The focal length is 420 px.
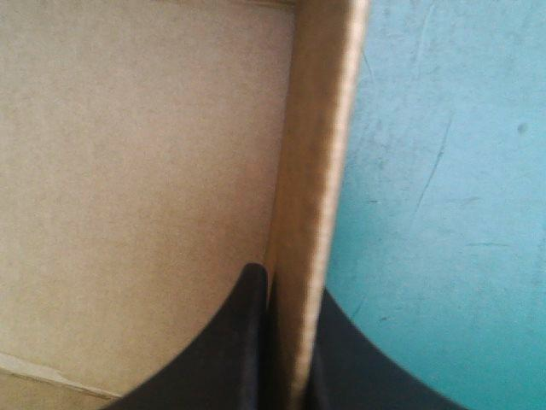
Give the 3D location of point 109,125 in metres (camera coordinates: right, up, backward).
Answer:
(-0.076, 0.028, -0.199)

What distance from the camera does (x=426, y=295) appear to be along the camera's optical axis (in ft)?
0.659

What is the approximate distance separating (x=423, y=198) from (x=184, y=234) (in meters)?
0.113

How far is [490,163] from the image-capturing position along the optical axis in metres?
0.197

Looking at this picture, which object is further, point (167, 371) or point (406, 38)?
point (406, 38)

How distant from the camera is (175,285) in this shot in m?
0.195

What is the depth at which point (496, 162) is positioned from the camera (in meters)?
0.197

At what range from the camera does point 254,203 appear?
0.190 meters

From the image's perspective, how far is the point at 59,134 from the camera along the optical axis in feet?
0.662

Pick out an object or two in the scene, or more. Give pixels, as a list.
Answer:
- tray floor (137, 171)

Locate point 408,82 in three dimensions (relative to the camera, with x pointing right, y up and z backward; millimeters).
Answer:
(63, 48, -198)

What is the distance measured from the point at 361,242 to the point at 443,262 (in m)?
0.039

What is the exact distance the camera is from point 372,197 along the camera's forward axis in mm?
200

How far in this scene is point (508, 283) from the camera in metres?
0.199

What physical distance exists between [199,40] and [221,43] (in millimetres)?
11

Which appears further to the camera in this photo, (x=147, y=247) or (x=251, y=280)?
(x=147, y=247)

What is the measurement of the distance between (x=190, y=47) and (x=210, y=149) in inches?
1.93
